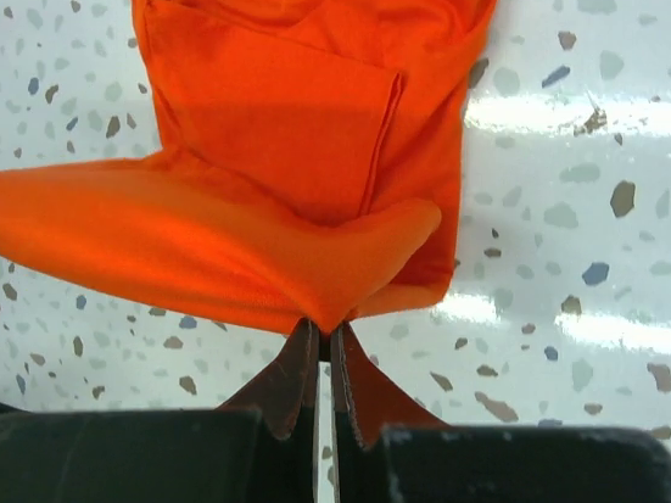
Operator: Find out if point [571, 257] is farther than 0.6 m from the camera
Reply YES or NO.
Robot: NO.
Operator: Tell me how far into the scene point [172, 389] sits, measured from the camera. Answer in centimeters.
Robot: It's about 42 cm away.
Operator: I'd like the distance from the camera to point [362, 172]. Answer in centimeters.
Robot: Point [362, 172] sits about 31 cm away.
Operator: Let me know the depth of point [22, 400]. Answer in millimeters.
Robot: It's 491 mm away.
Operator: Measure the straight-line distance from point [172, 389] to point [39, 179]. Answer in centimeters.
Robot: Somewhere around 26 cm.
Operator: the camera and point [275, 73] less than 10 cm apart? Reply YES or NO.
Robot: NO.
